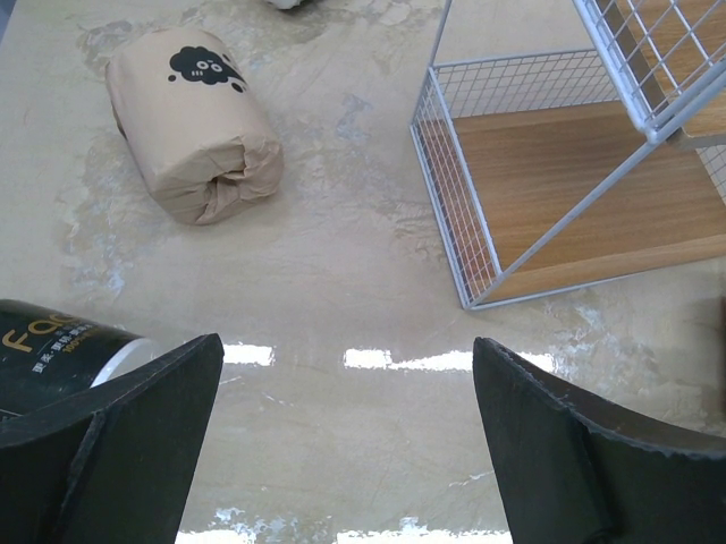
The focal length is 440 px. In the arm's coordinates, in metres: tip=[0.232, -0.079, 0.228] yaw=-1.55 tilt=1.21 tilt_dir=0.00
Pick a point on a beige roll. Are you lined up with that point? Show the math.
Beige roll: at (205, 146)
Where the gripper would land if it went straight down: (333, 403)
Error right in the picture ≈ -0.096 m
Error up in the picture ≈ 0.162 m
Picture right, in the arm's axes = (cos(yaw), sin(yaw)) = (cos(-1.55), sin(-1.55)) = (0.021, -1.000)
Picture up, in the arm's axes = (-sin(yaw), cos(yaw)) = (1.000, 0.021)
Move = error right × picture right + error up × picture up = -0.096 × (0.021, -1.000) + 0.162 × (1.000, 0.021) = (0.160, 0.099) m
Target = tip + move = (0.232, -0.079) + (0.160, 0.099) = (0.392, 0.020) m
Distance to move = √(0.160² + 0.099²) = 0.188 m
Lined up (within 0.02 m)? 0.188 ≥ 0.02, so no
